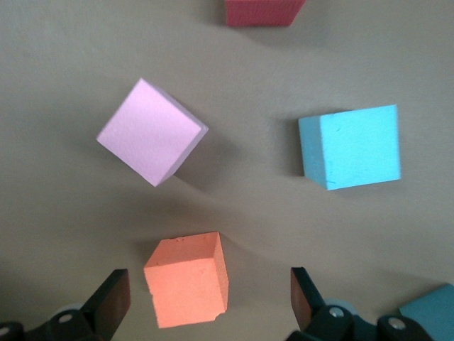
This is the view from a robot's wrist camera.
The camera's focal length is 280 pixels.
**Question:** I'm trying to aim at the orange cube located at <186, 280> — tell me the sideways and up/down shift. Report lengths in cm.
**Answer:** Adjust 2.4 cm to the left and 3.8 cm down.

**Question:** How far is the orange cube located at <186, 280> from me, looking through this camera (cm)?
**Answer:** The depth is 22.7 cm.

